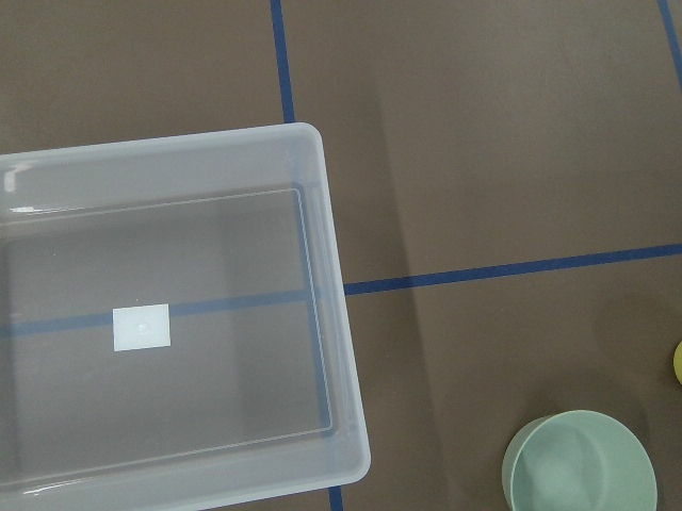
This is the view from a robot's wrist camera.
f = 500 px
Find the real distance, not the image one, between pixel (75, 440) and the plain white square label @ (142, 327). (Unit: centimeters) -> Roughly 10.0 cm.
